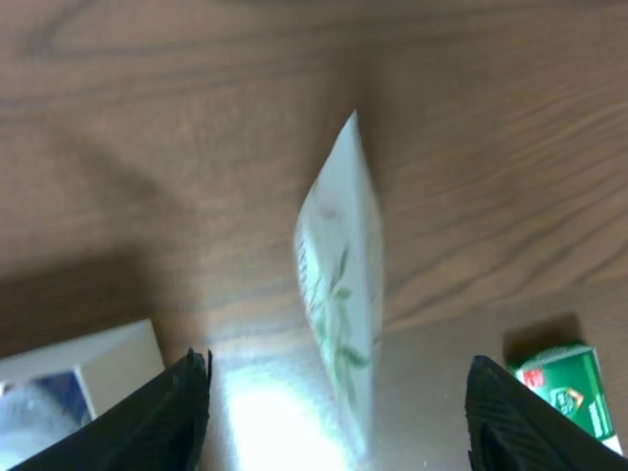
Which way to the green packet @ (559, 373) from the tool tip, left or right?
right
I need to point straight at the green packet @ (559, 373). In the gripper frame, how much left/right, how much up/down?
14.7 cm to the right / 13.0 cm down
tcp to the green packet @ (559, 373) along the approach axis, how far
approx. 14.6 cm
